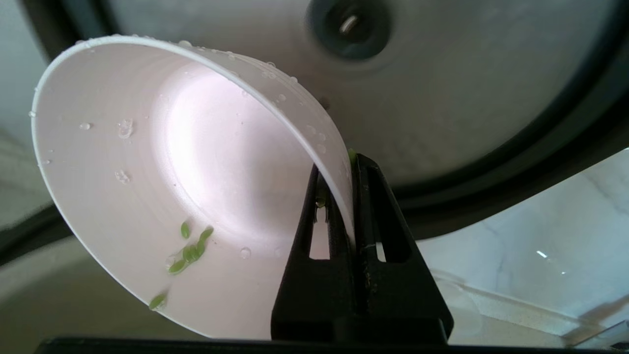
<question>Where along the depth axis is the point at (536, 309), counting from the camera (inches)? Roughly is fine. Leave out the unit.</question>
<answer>20</answer>
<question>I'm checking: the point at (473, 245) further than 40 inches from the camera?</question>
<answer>No.</answer>
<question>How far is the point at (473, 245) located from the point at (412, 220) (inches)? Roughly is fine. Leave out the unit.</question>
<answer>11</answer>
